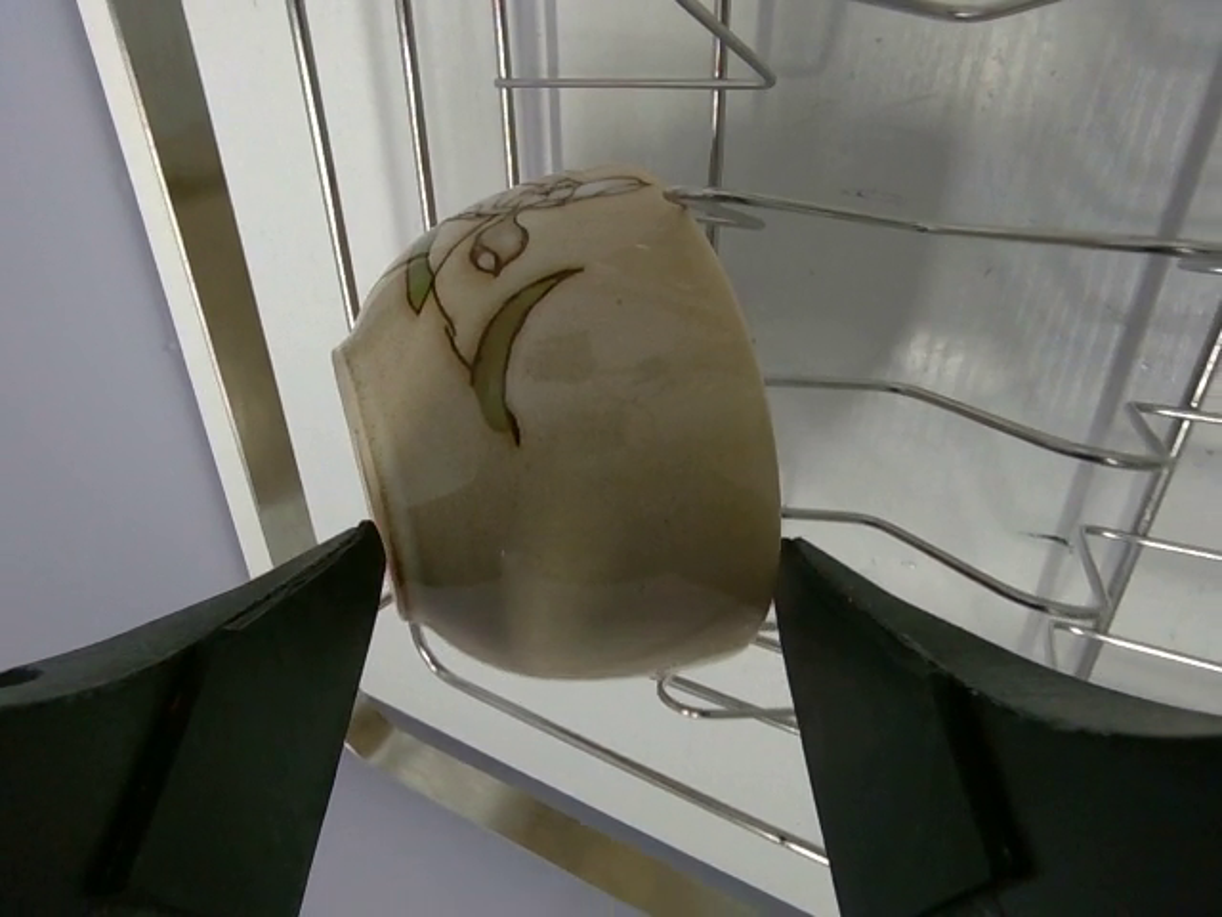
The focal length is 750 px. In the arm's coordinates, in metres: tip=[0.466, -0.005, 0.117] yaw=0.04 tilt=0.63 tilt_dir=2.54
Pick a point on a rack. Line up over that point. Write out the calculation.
Rack: pixel (718, 209)
Spot straight below the gripper: (578, 552)
Gap right in the image ≈ -0.019 m, after correcting for the viewing angle (in raw pixels, the point is right of the landing spot)
Gap up in the image ≈ 0.047 m
Image right, in the arm's axes = (cos(yaw), sin(yaw)) = (cos(0.04), sin(0.04)) = (0.999, 0.040)
Image up, in the arm's axes = (-sin(yaw), cos(yaw)) = (-0.040, 0.999)
Move = gap right × image right + gap up × image up = -0.019 × (0.999, 0.040) + 0.047 × (-0.040, 0.999) = (-0.021, 0.046) m
Target = tip + move = (0.466, -0.005) + (-0.021, 0.046) = (0.445, 0.041) m
Distance to move = √((-0.021)² + 0.046²) = 0.051 m
Already lined up (within 0.02 m)? 0.051 ≥ 0.02, so no
